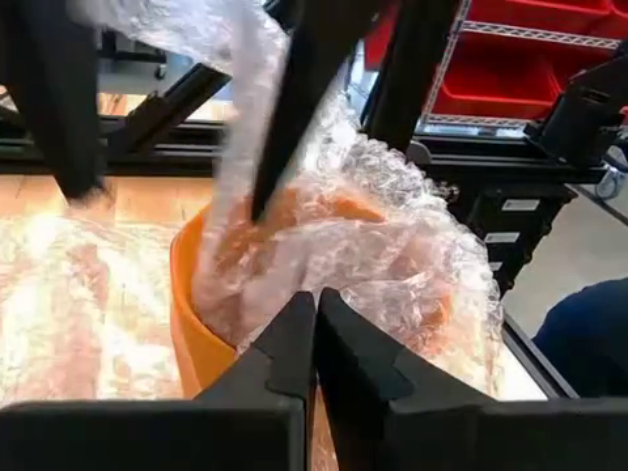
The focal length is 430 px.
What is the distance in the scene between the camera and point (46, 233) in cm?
24.5

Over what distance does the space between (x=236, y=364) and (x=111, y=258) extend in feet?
0.707

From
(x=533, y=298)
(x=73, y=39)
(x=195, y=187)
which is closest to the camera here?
(x=73, y=39)

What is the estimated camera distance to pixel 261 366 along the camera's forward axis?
66mm

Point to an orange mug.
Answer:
[200, 327]

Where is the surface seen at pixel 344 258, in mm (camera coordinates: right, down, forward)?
(9, 7, 130)

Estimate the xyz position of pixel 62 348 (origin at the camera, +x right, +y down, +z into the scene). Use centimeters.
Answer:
(-12.4, 5.6, 19.7)

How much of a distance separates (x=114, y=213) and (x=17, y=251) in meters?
0.068

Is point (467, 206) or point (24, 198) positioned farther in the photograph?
point (467, 206)

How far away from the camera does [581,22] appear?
1.729 metres

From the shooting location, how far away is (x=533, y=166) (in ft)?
1.568

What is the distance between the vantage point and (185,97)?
0.317 m

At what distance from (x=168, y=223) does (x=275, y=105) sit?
0.695ft

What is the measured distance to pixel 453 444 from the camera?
0.041m

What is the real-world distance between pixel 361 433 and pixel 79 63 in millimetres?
101

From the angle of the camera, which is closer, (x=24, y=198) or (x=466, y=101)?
(x=24, y=198)

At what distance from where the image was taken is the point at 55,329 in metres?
0.203

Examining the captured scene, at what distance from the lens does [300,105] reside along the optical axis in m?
0.099
